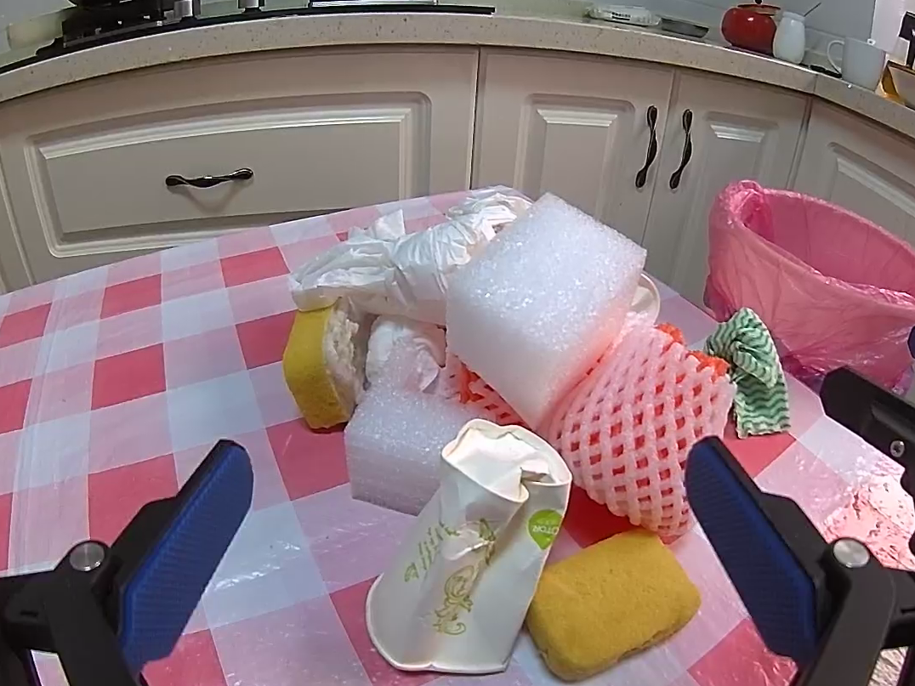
Input: How far off is the white foam block located at (536, 308) from whoever took this picture, in cm? Round it. Just the number.
Output: 18
Input: How far off is the yellow sponge located at (621, 596) from whoever took this picture, in cm? Round it. Just the number.
Output: 17
Input: is the white foam block located at (536, 308) thinner than 10 cm across
(Y/N)
Output: Y
